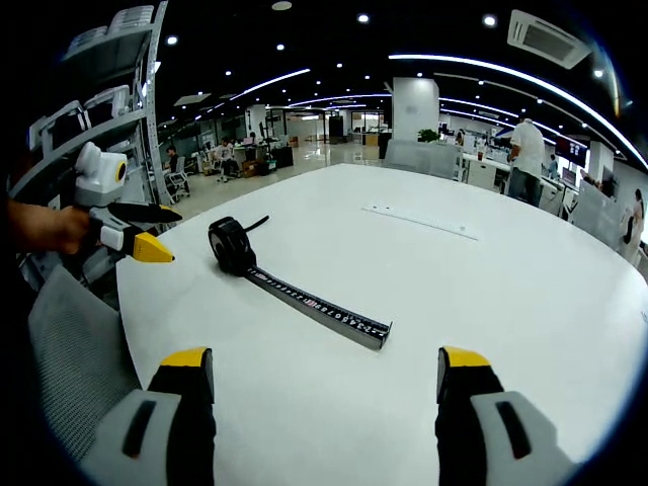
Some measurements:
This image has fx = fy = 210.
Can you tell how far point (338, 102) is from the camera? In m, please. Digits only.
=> 5.224
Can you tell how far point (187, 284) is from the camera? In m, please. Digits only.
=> 0.309
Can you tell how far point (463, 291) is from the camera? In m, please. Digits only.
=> 0.272
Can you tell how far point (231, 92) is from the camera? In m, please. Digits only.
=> 4.244
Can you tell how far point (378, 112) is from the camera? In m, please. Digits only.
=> 5.139
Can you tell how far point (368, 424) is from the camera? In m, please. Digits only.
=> 0.139
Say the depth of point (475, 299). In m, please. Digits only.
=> 0.255
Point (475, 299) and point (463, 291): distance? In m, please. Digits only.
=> 0.024
